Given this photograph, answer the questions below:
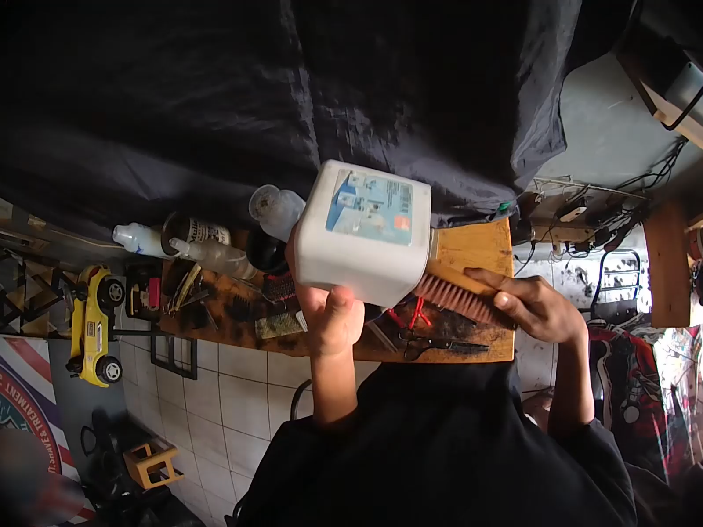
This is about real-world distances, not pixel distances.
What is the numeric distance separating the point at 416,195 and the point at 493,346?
1.052 ft

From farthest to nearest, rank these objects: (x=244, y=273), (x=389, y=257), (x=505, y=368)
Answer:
(x=244, y=273) → (x=505, y=368) → (x=389, y=257)

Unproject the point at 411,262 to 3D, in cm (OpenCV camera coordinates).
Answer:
(3.8, -0.1, 16.9)

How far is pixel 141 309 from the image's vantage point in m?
1.02

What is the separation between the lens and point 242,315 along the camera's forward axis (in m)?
0.49

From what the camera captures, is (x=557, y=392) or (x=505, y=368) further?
(x=505, y=368)

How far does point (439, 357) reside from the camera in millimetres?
397

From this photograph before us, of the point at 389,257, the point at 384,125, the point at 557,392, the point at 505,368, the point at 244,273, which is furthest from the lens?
the point at 244,273

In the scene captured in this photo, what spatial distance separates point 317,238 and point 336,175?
5.0 centimetres

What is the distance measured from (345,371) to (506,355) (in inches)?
10.77

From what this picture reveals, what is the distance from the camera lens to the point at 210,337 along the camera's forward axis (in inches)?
20.14

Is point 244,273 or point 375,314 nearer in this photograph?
point 375,314

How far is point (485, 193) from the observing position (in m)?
0.31

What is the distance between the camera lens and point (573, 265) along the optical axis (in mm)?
1071

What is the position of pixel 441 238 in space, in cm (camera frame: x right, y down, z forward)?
(14.8, -4.2, 42.7)

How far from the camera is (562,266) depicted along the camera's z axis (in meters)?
1.13

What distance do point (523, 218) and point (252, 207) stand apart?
24.90 inches

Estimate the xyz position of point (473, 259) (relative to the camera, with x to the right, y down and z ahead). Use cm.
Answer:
(20.0, -0.8, 41.1)

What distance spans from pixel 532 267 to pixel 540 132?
3.936 feet

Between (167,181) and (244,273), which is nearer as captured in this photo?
(167,181)

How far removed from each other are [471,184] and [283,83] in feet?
0.80

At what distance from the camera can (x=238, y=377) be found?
1.44 m

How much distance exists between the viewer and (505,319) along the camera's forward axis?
0.26 m
